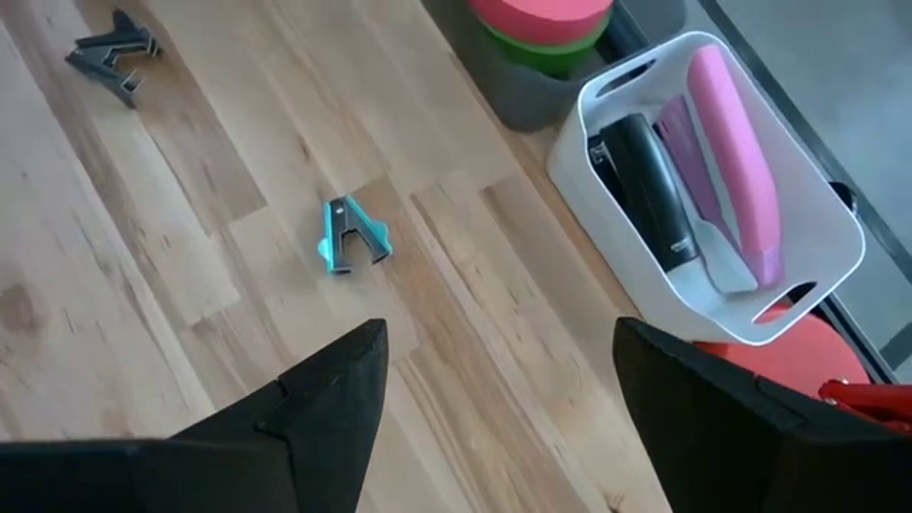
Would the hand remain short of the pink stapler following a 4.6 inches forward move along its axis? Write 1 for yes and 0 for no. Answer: 1
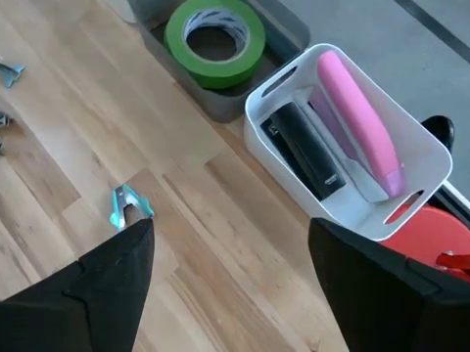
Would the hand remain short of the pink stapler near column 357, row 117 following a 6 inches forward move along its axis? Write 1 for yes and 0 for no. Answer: 1
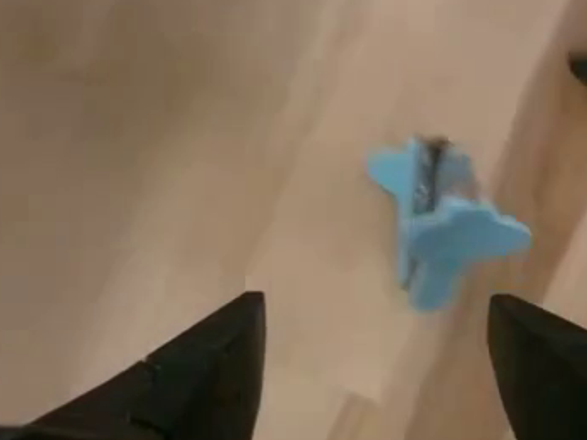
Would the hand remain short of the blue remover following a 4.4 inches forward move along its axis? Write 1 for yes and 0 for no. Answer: 0
